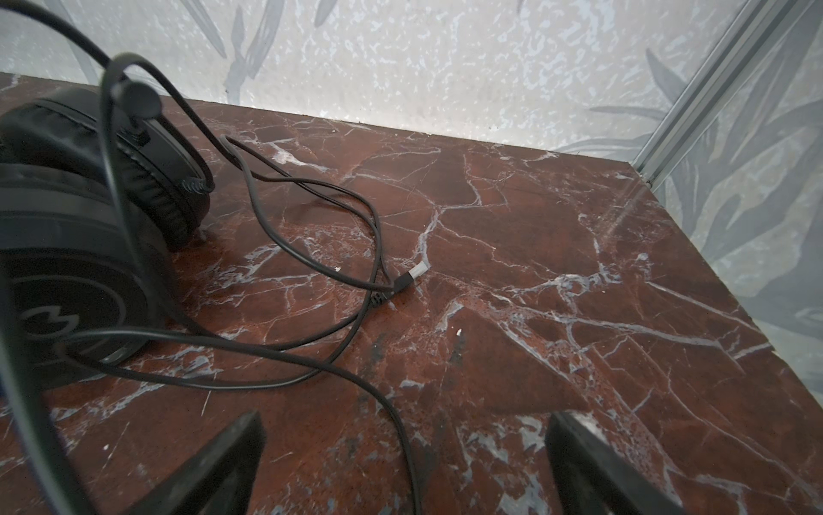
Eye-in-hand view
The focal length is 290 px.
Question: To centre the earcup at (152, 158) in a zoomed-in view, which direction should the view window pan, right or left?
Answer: left

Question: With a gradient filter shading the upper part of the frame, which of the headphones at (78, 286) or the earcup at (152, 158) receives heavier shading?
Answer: the earcup

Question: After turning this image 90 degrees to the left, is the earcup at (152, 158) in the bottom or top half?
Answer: bottom

